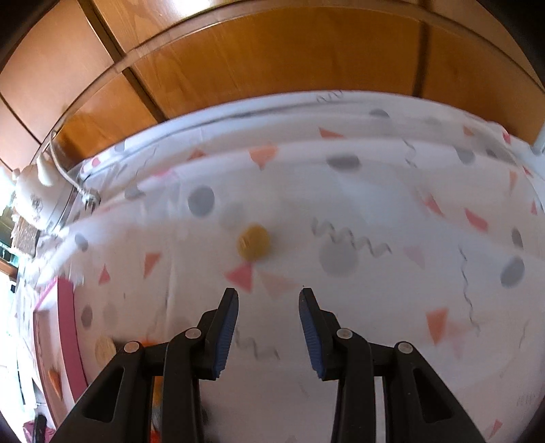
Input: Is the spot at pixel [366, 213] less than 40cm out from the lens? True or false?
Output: true
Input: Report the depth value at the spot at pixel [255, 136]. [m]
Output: approx. 0.213m
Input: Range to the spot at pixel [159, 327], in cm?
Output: approx. 16.4cm
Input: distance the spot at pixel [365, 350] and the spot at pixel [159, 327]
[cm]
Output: approx. 17.6cm
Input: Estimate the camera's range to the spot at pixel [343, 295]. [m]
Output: approx. 0.145m
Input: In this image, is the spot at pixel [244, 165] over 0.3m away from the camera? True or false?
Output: false
